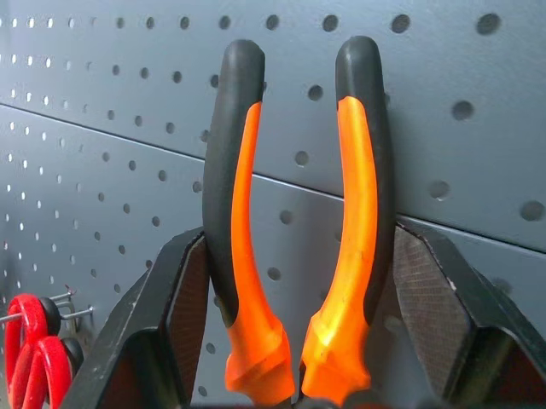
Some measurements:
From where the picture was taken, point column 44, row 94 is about 22.7 cm away.
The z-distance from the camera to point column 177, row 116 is 16.2 cm.
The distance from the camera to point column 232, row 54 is 8.5 cm.
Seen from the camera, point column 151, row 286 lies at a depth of 6.9 cm.
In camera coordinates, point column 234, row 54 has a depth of 8.5 cm.
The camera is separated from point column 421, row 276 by 7.8 cm.
